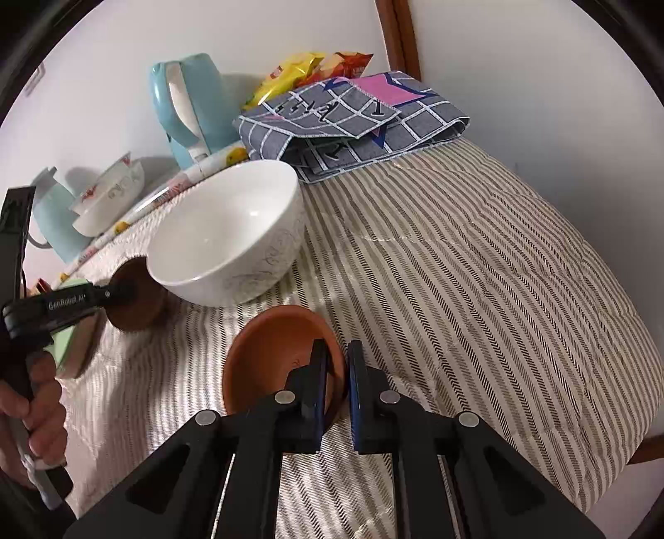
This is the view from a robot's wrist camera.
The actual distance between the quilt seen at [476, 290] and the dark brown bowl seen at [137, 298] is close to 27 cm.
The actual distance between the white bowl seen at [228, 237] and the terracotta saucer seen at [274, 351] is close to 12 cm.
The actual distance between point [345, 196] and point [403, 81] is close to 23 cm.
The actual distance between point [312, 371] and point [506, 159] is close to 45 cm.
The actual distance between point [405, 250] and point [251, 257] is close to 11 cm.
Between the white bowl seen at [228, 237] and the terracotta saucer seen at [274, 351], the more distant from the lens is the white bowl.
